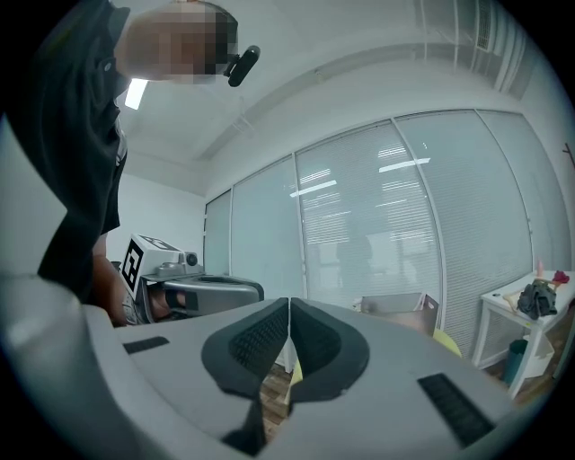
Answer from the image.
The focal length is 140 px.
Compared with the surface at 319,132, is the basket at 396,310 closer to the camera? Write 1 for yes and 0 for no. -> 1
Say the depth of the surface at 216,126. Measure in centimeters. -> 183 cm
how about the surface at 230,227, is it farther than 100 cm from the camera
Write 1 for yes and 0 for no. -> 1
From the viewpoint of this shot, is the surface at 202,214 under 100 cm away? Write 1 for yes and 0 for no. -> 0
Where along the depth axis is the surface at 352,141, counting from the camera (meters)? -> 1.07 m
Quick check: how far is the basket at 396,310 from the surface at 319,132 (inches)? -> 65 in
